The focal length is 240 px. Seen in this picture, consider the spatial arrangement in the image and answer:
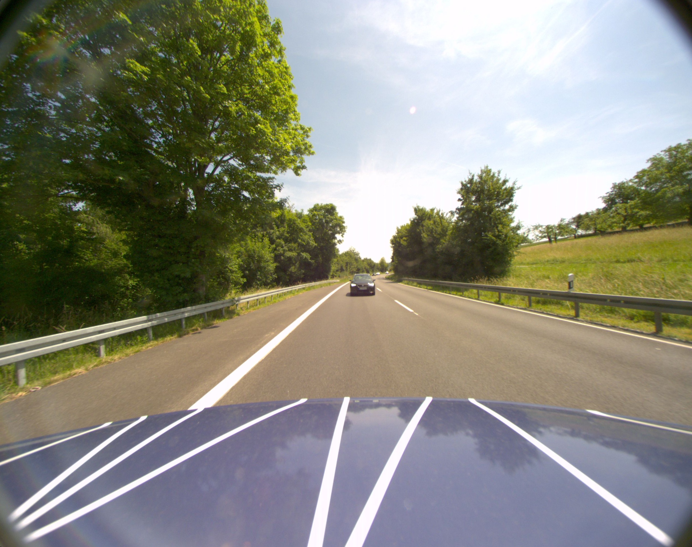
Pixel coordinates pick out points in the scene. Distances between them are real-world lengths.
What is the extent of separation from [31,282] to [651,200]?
60.4m

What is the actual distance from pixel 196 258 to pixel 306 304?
573 centimetres

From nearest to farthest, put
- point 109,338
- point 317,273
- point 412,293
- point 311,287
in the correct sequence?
point 109,338
point 412,293
point 311,287
point 317,273

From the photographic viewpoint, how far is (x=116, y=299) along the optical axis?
13.7 meters

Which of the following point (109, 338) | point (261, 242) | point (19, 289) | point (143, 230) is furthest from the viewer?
point (261, 242)

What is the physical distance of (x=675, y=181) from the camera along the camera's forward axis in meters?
35.8

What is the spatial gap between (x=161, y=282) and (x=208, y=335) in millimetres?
3219

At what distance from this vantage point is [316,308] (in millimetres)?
11654

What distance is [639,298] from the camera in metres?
7.40

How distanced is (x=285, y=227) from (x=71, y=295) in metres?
27.3

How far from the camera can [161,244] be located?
937 centimetres

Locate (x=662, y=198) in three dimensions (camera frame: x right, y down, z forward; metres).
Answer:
(41.57, -10.24, 32.03)

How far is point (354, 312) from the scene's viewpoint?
1067 centimetres

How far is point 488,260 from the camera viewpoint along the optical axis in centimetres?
2060

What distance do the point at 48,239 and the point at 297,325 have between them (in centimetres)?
1119

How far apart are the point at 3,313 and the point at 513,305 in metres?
21.4

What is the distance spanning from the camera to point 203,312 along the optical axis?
920 centimetres

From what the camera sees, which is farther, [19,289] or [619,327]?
[19,289]

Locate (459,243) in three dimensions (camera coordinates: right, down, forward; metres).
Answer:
(11.32, -3.27, 24.54)

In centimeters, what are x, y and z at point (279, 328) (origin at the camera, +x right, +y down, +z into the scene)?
(-215, 167, 769)

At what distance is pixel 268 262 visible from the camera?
2999 centimetres

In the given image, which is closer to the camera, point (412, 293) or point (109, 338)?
point (109, 338)
